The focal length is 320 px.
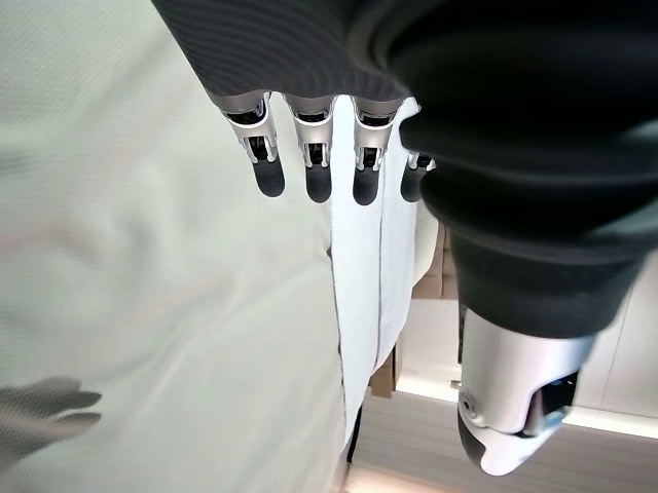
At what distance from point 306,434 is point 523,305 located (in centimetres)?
58.5

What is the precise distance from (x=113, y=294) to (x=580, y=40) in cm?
29.8

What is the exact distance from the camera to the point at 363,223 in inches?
30.14

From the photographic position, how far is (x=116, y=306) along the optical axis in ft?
0.83

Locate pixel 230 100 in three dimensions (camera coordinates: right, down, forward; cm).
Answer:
(-3.1, -4.8, 9.3)

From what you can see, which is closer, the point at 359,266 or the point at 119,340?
the point at 119,340

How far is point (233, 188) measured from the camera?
13.22 inches

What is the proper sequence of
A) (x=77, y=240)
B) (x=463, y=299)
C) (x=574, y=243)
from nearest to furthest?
(x=574, y=243) < (x=463, y=299) < (x=77, y=240)

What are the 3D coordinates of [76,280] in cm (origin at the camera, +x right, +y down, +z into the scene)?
(-18.9, 1.1, 23.2)

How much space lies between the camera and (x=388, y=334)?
112.8cm

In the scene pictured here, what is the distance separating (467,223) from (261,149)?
10.8 centimetres

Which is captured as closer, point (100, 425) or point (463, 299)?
point (463, 299)

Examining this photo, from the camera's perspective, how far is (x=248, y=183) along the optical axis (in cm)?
35.5

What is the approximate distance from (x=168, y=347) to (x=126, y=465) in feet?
0.34

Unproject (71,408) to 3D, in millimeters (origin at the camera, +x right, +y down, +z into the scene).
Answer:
(-205, 111, 246)

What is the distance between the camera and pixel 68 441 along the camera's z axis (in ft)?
0.81

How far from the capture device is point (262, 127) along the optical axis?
0.415ft

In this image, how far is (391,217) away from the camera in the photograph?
950mm

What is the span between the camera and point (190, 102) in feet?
0.92

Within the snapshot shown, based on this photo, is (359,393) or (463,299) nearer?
(463,299)

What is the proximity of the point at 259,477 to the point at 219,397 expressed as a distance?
0.523ft

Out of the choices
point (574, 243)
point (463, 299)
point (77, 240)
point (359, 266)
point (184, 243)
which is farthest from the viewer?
point (359, 266)

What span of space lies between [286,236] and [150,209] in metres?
0.20
